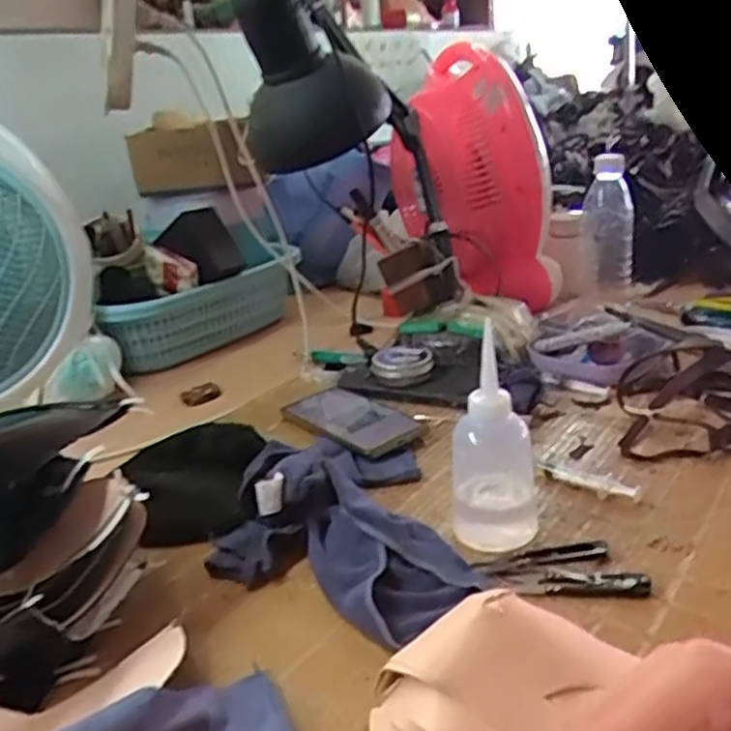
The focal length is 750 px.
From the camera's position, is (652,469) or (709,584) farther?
(652,469)

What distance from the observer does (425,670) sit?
33.4cm

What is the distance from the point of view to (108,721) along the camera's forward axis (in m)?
0.402

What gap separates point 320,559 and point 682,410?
1.423 feet

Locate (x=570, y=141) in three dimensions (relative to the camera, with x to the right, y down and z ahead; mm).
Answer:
(573, -624, 2085)

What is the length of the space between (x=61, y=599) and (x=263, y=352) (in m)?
0.596

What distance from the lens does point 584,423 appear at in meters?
0.733

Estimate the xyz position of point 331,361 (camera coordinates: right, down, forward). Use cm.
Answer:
(-4.4, -0.6, 94.7)

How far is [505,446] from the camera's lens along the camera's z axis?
1.778ft

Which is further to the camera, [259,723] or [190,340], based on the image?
[190,340]

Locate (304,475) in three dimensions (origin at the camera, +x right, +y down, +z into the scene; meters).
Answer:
(-0.048, 0.086, 0.584)

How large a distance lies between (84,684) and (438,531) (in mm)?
272

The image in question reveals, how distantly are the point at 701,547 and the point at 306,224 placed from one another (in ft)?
2.977

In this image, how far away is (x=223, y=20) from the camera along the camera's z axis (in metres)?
1.609

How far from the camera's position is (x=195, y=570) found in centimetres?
57.5

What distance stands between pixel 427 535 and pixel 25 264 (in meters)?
0.570

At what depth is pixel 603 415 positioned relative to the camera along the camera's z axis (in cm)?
75.4

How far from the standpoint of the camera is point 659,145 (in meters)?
1.681

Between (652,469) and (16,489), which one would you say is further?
(652,469)

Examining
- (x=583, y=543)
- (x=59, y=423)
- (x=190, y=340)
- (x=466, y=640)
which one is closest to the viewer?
(x=466, y=640)

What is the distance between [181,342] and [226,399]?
16.5 cm

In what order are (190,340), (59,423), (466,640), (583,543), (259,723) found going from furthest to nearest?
(190,340) > (583,543) > (59,423) > (259,723) > (466,640)

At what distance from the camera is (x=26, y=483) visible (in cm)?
46.3
